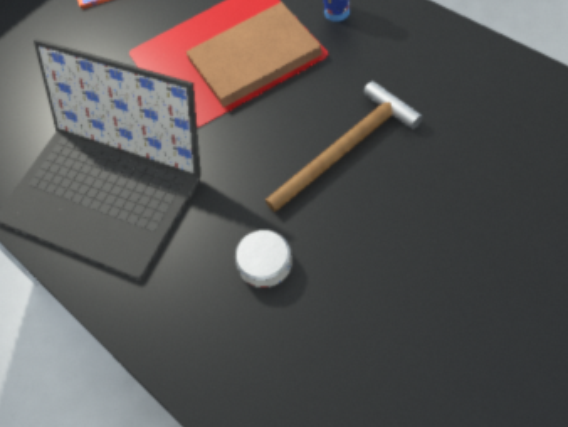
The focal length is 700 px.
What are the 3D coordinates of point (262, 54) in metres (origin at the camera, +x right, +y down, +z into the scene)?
(-0.039, -0.292, 1.276)

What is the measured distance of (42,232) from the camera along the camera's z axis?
3.778 ft

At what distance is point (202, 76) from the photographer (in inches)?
50.41

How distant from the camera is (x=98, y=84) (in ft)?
3.716

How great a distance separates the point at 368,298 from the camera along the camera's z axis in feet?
3.422

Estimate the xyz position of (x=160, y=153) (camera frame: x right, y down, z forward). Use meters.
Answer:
(-0.210, -0.101, 1.174)

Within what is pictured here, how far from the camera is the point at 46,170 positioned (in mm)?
1217

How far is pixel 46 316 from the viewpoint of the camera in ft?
6.891

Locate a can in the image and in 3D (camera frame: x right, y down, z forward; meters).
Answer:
[262,258], at (-0.032, 0.067, 1.056)

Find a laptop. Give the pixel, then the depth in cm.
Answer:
[108,162], 120.9 cm

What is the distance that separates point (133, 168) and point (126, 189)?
1.61 inches

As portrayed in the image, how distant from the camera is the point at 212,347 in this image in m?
1.031

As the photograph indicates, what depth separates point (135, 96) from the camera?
111.2cm
